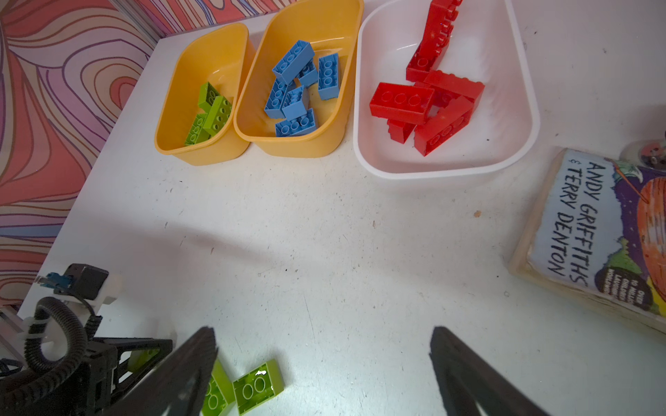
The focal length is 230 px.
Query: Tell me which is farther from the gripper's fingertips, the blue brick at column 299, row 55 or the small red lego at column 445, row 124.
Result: The blue brick
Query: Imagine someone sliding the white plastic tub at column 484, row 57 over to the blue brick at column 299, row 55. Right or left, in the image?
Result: Left
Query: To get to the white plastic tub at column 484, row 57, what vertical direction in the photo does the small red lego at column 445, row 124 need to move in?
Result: Up
